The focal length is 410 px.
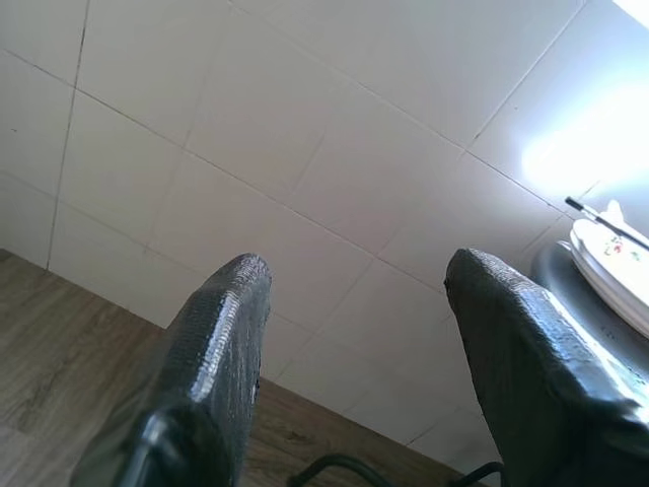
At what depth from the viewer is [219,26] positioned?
0.593 meters

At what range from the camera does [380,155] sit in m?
0.657

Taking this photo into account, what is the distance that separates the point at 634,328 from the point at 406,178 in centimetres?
36.1

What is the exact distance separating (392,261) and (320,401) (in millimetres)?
453

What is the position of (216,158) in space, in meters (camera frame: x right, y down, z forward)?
(-0.185, -0.136, 0.710)

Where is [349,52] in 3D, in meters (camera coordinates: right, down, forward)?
(0.036, -0.263, 0.582)

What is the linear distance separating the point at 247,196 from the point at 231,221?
67 millimetres

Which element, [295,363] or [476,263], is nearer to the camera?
[476,263]

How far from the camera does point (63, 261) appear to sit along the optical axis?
0.898m

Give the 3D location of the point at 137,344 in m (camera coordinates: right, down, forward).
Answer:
(-0.408, 0.233, 0.897)

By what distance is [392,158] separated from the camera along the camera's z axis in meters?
0.657

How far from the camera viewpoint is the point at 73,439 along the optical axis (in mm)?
718

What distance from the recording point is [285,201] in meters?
0.727

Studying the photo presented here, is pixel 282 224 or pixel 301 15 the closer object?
pixel 301 15

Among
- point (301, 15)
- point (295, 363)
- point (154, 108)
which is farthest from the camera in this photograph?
point (295, 363)

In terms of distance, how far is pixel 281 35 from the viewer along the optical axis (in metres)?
0.585

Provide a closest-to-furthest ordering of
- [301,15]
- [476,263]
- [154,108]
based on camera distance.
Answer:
[476,263] → [301,15] → [154,108]

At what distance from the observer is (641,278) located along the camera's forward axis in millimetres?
481

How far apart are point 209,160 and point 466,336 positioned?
0.681 m

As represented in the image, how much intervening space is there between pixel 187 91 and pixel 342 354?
2.001 feet

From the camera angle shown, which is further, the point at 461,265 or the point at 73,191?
the point at 73,191

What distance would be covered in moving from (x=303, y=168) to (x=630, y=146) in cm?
48.7

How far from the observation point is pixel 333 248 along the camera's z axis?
0.765 metres
